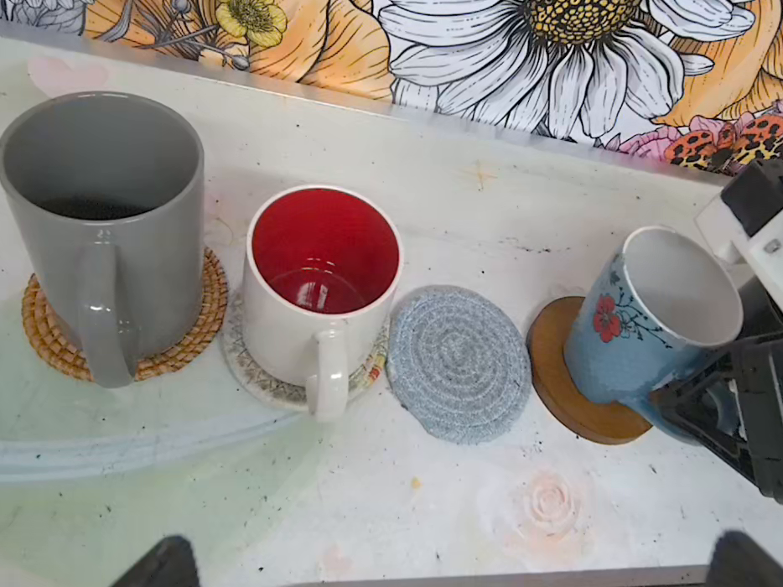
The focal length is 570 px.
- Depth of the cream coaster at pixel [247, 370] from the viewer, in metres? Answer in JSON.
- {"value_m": 0.333}
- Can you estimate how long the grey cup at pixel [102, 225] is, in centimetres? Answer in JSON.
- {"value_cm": 13.2}
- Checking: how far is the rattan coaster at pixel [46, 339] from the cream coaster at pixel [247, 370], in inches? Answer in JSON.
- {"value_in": 4.2}
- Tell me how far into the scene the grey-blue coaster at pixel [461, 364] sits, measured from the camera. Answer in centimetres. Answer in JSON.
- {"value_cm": 38.5}
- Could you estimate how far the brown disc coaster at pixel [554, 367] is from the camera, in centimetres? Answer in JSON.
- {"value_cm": 40.2}
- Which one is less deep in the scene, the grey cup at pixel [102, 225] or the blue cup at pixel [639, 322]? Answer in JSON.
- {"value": "grey cup"}
